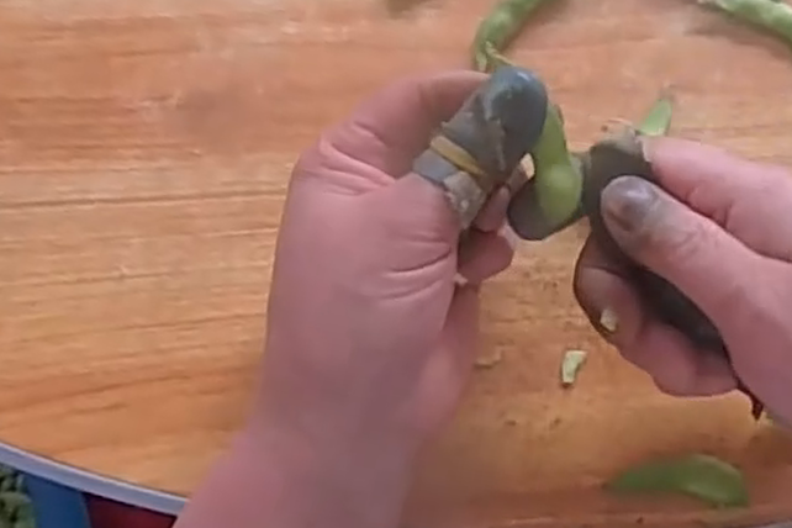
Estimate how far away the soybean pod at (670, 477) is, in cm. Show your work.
Endpoints: (611, 479), (748, 498)
Real span ≈ 4.7 cm
Span in pixels = √((748 − 611)² + (498 − 479)²) = 138 px
Focal length ≈ 870 px
Distance from the camera = focal length × real span / span in pixels = 870 × 4.7 / 138 = 29.6 cm
